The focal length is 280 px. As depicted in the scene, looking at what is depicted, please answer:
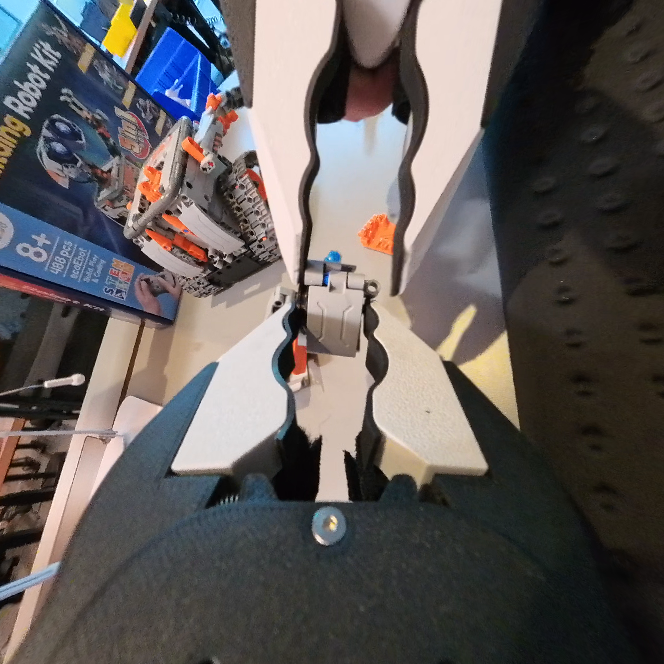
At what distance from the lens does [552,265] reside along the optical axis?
14.2 centimetres

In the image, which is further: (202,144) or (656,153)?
(202,144)

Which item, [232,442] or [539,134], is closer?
[232,442]

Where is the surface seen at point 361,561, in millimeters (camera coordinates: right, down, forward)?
(5, 37, 45)

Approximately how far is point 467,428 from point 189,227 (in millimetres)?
256

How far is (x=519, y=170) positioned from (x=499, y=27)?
101 mm

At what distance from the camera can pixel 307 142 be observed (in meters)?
0.098

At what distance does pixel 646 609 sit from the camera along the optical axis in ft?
0.318

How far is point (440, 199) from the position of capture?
103mm

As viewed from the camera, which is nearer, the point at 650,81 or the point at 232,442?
the point at 232,442

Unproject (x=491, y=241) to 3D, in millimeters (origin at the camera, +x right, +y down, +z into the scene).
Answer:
(104, -58, 181)

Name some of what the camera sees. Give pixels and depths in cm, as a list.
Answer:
- pale table (222,323): 33.0 cm
- small grey brick assembly (334,305): 12.3 cm
- tracked grey-and-orange robot model (201,215): 22.8 cm
- blue kit box (64,180): 30.8 cm

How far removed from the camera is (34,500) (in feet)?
4.597

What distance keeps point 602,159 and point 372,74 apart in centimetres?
12.4

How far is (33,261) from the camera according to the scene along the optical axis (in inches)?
11.04

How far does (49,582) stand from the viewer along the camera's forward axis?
396 mm

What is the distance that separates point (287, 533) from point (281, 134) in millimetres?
116

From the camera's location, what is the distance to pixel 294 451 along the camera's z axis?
212 mm
